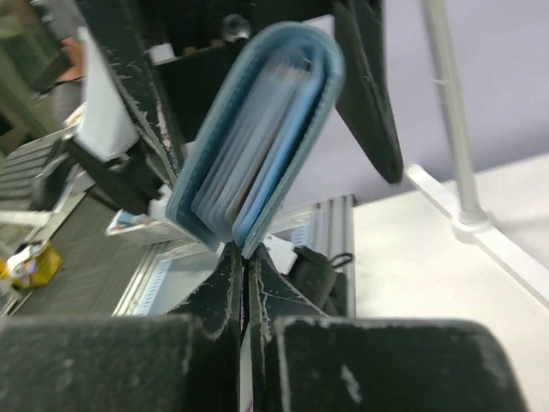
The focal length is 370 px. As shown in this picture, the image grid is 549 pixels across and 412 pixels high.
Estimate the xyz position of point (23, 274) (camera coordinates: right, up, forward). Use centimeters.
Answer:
(-216.9, -59.0, 304.5)

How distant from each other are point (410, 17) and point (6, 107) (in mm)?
5331

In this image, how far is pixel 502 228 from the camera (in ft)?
1.856

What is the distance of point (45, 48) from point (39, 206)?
0.241 meters

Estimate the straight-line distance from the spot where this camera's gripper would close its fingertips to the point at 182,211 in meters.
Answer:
0.038

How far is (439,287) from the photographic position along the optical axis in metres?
0.540

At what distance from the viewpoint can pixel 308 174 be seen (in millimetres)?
779

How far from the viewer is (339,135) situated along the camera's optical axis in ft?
2.335

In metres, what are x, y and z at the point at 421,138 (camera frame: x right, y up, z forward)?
(0.266, 0.122, 0.691)

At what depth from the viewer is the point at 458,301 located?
511mm

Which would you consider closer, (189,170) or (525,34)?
(189,170)

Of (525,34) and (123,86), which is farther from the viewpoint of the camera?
(525,34)

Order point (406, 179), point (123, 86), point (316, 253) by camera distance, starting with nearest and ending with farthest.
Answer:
point (123, 86), point (316, 253), point (406, 179)

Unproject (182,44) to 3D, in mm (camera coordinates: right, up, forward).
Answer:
(-49, 85, 192)

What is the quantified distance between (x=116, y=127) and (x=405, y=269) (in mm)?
461

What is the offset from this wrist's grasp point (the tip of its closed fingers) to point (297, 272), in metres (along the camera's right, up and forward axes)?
(0.040, -0.068, 0.332)

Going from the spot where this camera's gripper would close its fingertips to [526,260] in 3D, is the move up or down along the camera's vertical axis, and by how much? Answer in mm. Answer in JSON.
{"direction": "down", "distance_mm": 52}

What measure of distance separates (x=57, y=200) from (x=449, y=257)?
1.962 ft

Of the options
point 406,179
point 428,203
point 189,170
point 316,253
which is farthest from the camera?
point 406,179

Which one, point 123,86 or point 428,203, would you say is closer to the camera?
point 123,86

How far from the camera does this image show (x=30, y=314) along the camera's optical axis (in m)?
2.851

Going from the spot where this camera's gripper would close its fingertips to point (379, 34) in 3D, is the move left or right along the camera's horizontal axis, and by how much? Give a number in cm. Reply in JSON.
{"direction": "right", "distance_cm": 5.9}

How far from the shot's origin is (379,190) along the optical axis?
775 millimetres

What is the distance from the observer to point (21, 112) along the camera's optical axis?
14.683 ft

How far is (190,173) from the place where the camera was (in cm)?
11.7

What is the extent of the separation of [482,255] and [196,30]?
51.7 centimetres

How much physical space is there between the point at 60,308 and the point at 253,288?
10.340 ft
